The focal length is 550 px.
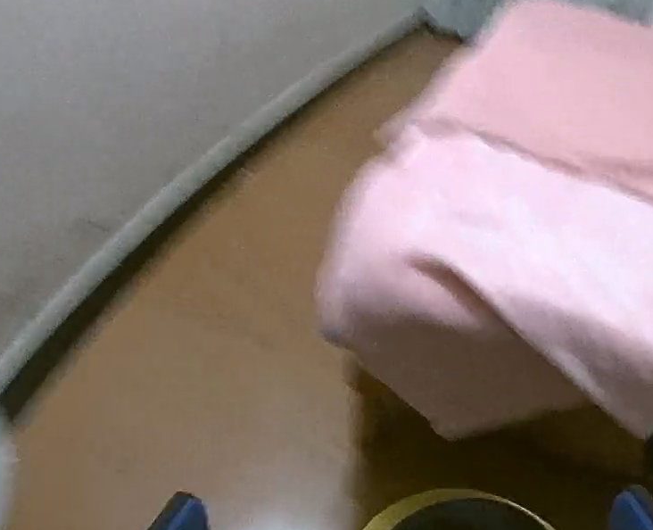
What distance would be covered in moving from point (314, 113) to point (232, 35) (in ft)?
1.934

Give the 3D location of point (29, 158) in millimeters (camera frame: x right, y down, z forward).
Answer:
(-474, -183, 774)

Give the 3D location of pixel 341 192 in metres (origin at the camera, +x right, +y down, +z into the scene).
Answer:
(0.035, -0.186, 1.395)

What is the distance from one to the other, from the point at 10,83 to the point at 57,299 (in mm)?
398

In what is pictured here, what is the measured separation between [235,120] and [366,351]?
0.980 m

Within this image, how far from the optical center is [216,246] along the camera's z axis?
1.213 metres

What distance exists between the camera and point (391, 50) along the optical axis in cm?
237.3

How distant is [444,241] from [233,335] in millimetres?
590

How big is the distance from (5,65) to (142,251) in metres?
0.529

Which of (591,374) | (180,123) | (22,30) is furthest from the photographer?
(180,123)

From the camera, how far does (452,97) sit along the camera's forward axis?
87.3 cm

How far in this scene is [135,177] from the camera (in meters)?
1.050

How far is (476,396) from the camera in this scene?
525 mm

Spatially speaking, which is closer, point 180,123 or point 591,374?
point 591,374

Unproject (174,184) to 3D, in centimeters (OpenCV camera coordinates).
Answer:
(-33.8, -18.4, 117.8)

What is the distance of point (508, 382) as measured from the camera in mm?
499

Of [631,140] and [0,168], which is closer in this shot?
[0,168]

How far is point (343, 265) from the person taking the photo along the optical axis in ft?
1.750

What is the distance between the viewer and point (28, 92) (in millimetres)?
727

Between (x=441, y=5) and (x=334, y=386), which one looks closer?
(x=334, y=386)

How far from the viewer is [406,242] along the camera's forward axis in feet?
1.676

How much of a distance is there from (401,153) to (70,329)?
672 mm

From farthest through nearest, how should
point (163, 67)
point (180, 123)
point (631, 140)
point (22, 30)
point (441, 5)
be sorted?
point (441, 5) > point (180, 123) > point (163, 67) > point (631, 140) > point (22, 30)
